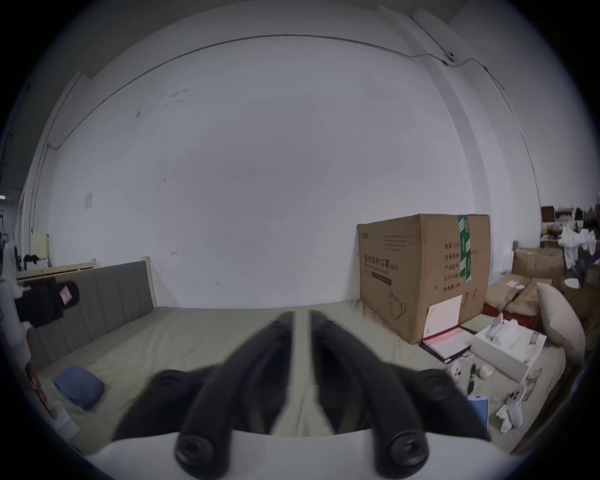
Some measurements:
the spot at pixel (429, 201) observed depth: 114.2 cm.
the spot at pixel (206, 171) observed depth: 104.9 cm.
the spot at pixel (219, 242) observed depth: 106.0 cm.
